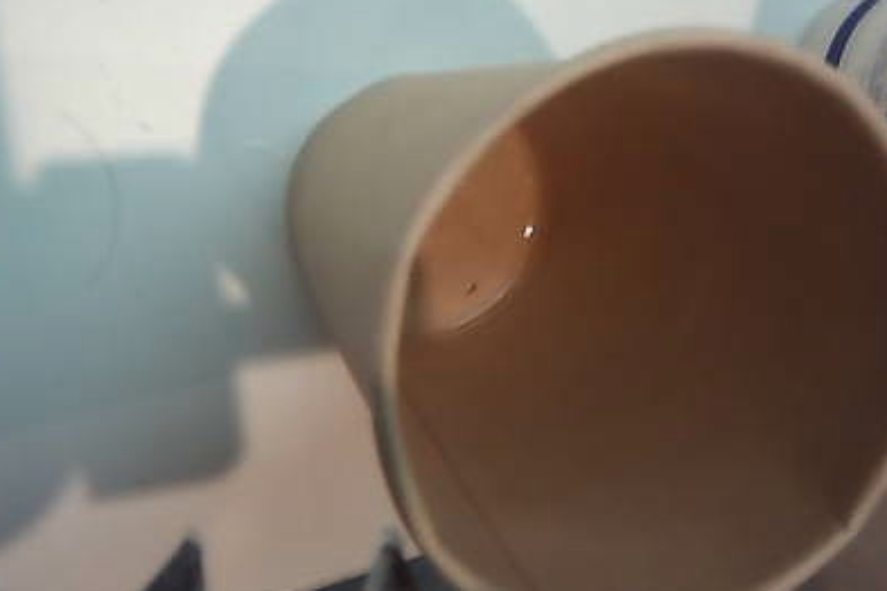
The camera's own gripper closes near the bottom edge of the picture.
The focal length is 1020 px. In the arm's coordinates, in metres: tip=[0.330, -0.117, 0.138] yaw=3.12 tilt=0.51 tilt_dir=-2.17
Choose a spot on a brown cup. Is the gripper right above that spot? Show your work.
Brown cup: at (664, 332)
Going straight down, the gripper lands at: (176, 323)
Error right in the picture ≈ 0.080 m
Error up in the picture ≈ 0.005 m
Picture right, in the arm's axes = (cos(yaw), sin(yaw)) = (cos(3.12), sin(3.12)) = (-1.000, 0.022)
Picture up, in the arm's axes = (-sin(yaw), cos(yaw)) = (-0.022, -1.000)
Move = error right · picture right + error up · picture up = 0.080 · (-1.000, 0.022) + 0.005 · (-0.022, -1.000) = (-0.080, -0.003) m
Target = tip + move = (0.330, -0.117) + (-0.080, -0.003) = (0.250, -0.120) m
Length of the move = √((-0.080)² + (-0.003)²) = 0.080 m
Lined up (within 0.02 m)? 0.080 ≥ 0.02, so no
